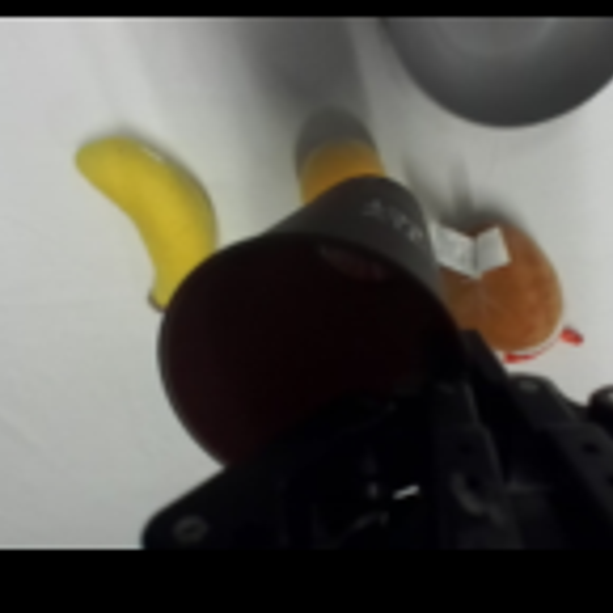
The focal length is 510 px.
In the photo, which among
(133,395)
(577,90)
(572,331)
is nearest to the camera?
(577,90)

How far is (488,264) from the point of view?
34.7cm

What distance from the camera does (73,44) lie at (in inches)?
14.62

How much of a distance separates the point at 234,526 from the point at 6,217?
0.424 m

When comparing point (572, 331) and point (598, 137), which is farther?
point (572, 331)

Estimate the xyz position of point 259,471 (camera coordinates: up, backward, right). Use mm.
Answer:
(-30, -97, -8)

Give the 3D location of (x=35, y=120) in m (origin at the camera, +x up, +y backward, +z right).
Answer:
(0.136, -0.396, -0.195)

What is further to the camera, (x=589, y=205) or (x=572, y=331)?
(x=572, y=331)

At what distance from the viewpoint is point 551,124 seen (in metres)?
0.381

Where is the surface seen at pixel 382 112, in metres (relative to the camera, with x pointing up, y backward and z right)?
(0.149, -0.382, 0.058)

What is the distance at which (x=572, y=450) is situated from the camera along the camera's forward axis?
0.085m

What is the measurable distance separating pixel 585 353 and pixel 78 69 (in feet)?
1.620

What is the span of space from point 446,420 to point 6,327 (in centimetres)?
47.1

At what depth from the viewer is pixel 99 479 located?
0.554m

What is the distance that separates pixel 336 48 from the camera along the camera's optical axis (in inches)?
14.33

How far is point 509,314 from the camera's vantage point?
36.8 centimetres

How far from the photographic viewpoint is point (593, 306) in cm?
45.3

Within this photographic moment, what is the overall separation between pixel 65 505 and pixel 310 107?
1.549ft

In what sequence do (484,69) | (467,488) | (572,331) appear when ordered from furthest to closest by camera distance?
(572,331), (484,69), (467,488)

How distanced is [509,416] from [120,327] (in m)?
0.419

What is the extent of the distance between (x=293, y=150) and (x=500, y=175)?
169mm

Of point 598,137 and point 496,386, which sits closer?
point 496,386

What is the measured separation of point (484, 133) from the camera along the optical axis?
1.268 ft
